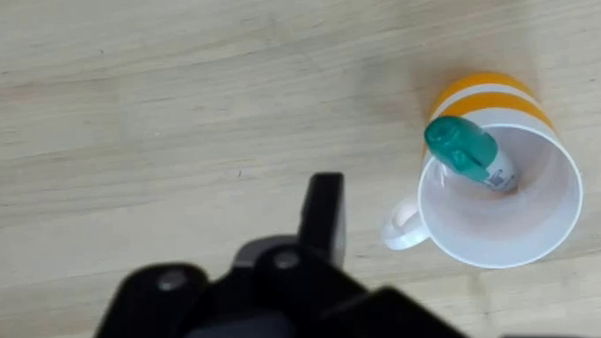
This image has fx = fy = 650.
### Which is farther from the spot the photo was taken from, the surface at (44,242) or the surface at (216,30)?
the surface at (44,242)

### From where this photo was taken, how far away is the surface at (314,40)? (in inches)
13.7 in

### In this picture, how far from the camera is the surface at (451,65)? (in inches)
13.4 in

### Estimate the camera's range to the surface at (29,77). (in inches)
15.2 in

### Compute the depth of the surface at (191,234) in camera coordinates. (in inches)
16.3 in

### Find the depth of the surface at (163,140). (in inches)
15.3 in

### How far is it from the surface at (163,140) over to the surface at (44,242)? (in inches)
4.3 in

